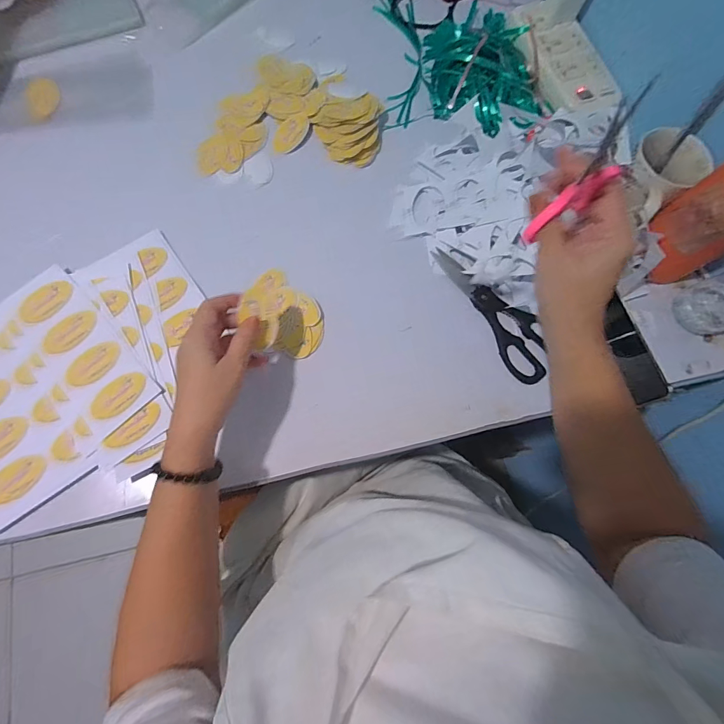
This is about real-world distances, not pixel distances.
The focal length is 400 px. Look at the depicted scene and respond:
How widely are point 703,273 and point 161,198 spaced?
699mm

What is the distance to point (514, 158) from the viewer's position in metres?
0.50

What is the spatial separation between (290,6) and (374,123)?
0.969 ft

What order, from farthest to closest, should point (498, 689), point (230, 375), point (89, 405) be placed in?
point (89, 405), point (230, 375), point (498, 689)

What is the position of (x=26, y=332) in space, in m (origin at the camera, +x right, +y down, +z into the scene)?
(-0.387, -0.034, 0.428)

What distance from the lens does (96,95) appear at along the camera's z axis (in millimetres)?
525

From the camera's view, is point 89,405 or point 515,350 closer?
point 89,405

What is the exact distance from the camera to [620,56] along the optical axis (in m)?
0.58

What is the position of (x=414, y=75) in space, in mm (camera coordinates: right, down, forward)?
(78, -435, 587)

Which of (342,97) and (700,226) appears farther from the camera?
(342,97)

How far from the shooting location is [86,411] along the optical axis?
0.41 m

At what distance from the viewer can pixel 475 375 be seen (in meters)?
0.47

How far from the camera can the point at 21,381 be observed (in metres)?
0.42

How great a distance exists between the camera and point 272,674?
239 mm

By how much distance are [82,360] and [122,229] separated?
0.582 ft

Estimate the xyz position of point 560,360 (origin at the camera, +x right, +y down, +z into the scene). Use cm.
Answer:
(17.1, -0.3, 36.5)

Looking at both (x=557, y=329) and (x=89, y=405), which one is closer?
(x=557, y=329)

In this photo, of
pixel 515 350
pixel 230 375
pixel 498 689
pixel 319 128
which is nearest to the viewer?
pixel 498 689

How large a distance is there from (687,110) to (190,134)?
2.096 ft

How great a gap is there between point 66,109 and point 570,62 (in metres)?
0.73

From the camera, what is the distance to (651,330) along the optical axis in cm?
51.5

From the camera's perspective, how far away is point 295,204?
514mm

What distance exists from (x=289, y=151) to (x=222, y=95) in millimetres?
138
